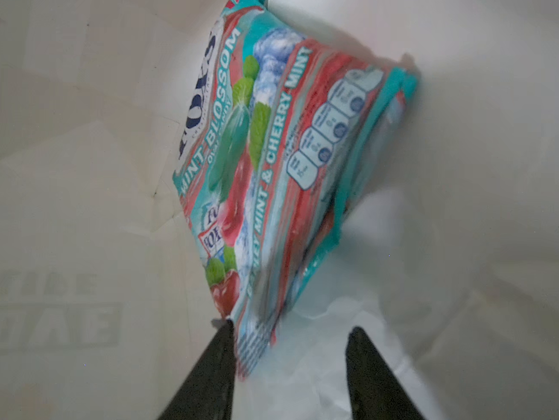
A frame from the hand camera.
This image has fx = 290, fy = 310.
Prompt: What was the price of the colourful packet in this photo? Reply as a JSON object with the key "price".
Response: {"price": "can't tell from the photo"}

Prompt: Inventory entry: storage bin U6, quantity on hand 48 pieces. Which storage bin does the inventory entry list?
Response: The inventory entry lists storage bin U6.

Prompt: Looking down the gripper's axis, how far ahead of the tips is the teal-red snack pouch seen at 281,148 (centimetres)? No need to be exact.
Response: Approximately 3 centimeters

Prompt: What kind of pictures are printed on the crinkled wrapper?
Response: It is printed with green leaves and red cherry-like fruit.

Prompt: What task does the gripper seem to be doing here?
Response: Reaching to pick up a packet

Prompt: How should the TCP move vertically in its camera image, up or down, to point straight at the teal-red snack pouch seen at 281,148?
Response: Up

